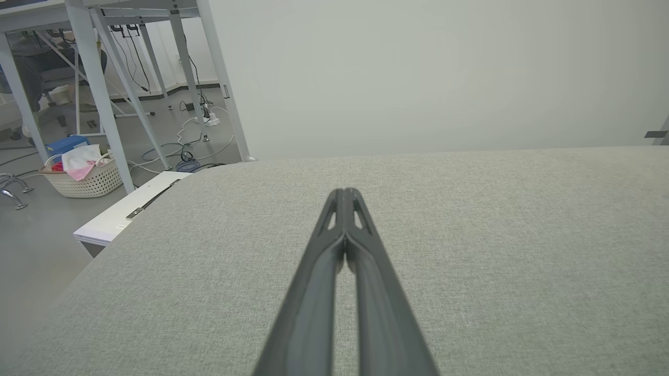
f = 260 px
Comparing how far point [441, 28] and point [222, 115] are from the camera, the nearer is point [441, 28].
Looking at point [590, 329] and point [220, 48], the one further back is point [220, 48].
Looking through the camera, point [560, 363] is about 17.6 cm away.
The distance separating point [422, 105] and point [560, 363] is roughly 58.3 cm.
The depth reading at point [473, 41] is 56.8 cm.
